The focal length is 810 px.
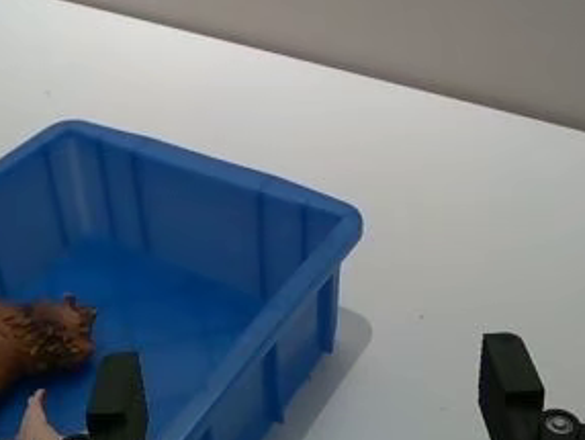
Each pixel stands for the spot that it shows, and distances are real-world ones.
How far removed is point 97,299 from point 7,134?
19.4cm

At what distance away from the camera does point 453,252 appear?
44.8 cm

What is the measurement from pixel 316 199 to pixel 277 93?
235 millimetres

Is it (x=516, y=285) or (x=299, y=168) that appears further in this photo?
(x=299, y=168)

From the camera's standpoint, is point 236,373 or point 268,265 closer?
point 236,373

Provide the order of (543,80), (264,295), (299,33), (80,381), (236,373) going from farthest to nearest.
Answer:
(299,33)
(543,80)
(264,295)
(80,381)
(236,373)

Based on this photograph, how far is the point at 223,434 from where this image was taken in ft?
1.015

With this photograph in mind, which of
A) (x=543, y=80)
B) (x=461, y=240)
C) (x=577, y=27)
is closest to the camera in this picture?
(x=461, y=240)

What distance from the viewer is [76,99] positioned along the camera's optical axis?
0.581 meters

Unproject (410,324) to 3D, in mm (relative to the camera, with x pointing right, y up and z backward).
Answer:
(59, -51, -407)

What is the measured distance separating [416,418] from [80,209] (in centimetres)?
20.9

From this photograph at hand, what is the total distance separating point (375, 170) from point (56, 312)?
223 millimetres

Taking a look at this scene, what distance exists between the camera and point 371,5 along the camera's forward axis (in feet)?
1.887

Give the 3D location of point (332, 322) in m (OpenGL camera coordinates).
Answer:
(0.018, -0.047, -0.377)

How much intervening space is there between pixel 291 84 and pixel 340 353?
0.260m

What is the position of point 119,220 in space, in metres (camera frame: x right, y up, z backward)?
(-0.093, 0.001, -0.434)

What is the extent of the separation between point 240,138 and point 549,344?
0.245 meters

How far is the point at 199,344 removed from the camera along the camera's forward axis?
393 millimetres

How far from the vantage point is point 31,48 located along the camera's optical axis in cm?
64.4

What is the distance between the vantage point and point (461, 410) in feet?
1.196

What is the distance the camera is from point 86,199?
1.436ft

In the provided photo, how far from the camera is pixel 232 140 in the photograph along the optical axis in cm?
53.8

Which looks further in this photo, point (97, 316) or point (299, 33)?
point (299, 33)
